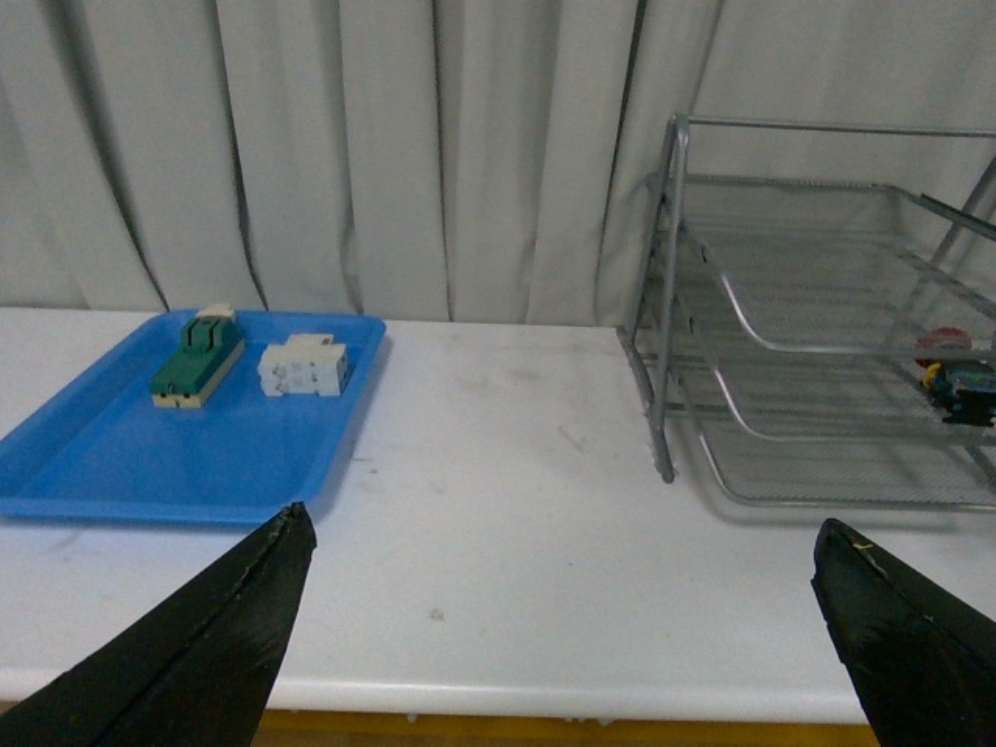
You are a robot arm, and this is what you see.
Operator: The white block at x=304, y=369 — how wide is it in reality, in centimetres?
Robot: roughly 8.4cm
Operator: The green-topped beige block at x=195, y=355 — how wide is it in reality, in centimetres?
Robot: roughly 5.9cm
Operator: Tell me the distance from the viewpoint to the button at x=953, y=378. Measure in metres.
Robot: roughly 0.465m
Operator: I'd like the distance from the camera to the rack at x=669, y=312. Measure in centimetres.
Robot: roughly 52.2cm
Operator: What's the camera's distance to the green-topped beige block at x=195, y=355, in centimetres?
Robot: roughly 62.0cm
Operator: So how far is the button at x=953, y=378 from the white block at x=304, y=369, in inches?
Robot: roughly 21.5in
